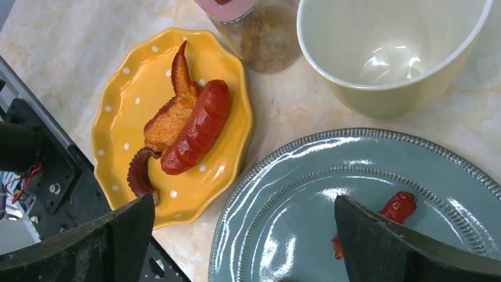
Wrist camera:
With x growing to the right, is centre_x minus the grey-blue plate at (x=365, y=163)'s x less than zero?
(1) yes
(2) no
1
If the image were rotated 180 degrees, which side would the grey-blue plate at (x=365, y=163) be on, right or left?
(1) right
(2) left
2
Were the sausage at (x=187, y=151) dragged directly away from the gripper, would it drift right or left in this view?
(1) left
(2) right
1
